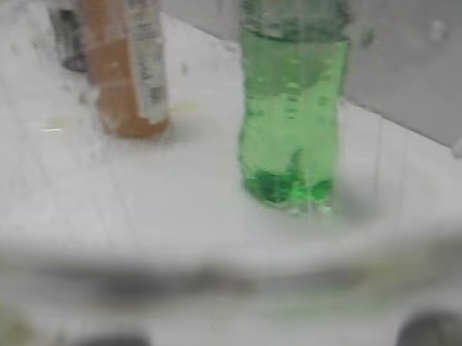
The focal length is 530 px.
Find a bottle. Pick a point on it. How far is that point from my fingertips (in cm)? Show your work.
Where the fingertips would meet: pixel (277, 322), depth: about 12.1 cm
Bottle: pixel (296, 45), depth: about 24.8 cm
Forward = object depth - fingertip depth = 24.8 - 12.1 = 12.7 cm
Right of the fingertips: about 0.7 cm
Down from the fingertips: about -10.3 cm
Distance = sqrt(forward^2 + right^2 + down^2) = sqrt(12.7^2 + 0.7^2 + (-10.3)^2) = 16.4 cm
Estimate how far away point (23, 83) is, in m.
0.428
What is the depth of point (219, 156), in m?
0.348
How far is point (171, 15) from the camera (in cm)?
61.1
